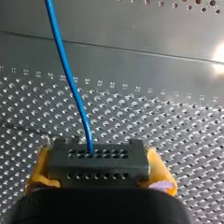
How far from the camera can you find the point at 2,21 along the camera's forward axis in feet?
1.381

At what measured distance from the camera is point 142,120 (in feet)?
1.507

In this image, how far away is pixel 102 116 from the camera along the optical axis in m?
0.461

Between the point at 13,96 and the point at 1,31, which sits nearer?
the point at 1,31

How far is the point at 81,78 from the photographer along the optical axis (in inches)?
17.40

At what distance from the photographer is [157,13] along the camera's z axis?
414 mm

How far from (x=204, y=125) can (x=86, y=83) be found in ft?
0.653

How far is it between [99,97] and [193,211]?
0.263m

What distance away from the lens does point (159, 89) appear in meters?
0.445

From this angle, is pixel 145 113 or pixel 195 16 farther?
pixel 145 113

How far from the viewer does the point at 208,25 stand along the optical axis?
0.418 metres

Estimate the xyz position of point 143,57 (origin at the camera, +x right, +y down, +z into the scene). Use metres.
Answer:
(0.047, -0.082, 0.431)

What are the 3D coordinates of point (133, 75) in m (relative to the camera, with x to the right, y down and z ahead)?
(0.032, -0.056, 0.440)

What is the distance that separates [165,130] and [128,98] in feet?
0.265

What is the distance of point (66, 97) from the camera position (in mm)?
451

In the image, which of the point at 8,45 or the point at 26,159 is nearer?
the point at 8,45

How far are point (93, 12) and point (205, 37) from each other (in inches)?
6.56
